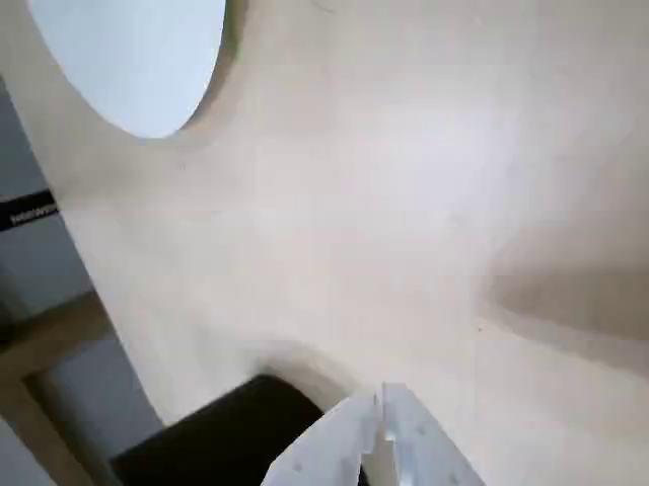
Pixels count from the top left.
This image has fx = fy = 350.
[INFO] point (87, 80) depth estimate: 12.0 centimetres
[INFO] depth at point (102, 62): 11.1 centimetres
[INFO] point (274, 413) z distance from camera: 13.5 centimetres
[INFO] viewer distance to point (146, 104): 10.6 centimetres
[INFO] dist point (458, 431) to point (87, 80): 16.0 centimetres
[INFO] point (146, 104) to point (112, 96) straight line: 1.9 centimetres
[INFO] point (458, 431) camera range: 9.6 centimetres
